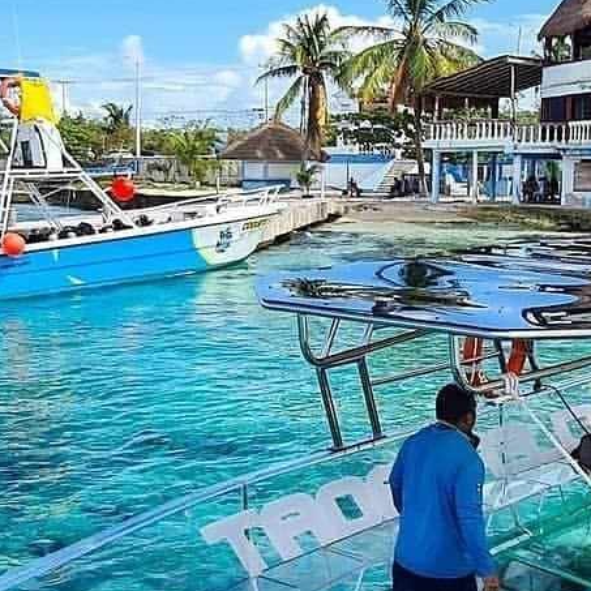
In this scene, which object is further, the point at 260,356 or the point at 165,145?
the point at 165,145

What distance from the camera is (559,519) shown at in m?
7.28

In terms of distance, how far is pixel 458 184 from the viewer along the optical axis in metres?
49.3

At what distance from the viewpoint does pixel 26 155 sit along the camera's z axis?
25148 mm

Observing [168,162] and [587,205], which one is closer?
[587,205]

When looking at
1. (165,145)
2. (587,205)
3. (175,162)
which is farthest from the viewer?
(165,145)

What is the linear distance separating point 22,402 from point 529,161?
32.7 m

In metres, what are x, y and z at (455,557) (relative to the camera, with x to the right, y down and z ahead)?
(0.74, 1.21, 4.70)

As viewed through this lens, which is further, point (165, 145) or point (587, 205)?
point (165, 145)

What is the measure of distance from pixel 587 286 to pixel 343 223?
112 ft

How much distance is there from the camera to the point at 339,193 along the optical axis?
51854 mm

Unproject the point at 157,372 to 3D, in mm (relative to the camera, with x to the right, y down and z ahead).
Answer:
(-2128, 1206, 16239)

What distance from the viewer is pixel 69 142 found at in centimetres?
7291

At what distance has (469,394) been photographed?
4805 mm

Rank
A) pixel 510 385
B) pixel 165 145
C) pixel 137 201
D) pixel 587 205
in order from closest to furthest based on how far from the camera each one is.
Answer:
pixel 510 385
pixel 587 205
pixel 137 201
pixel 165 145

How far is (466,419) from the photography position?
481cm

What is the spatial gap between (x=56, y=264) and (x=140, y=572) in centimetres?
1862

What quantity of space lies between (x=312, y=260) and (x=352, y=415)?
16764 millimetres

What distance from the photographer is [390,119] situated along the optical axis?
189 feet

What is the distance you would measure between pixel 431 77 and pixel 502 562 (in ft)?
151

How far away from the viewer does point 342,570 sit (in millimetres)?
6253

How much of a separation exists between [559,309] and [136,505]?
20.9ft

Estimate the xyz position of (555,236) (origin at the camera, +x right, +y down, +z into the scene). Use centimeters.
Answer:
(231, -52, 916)
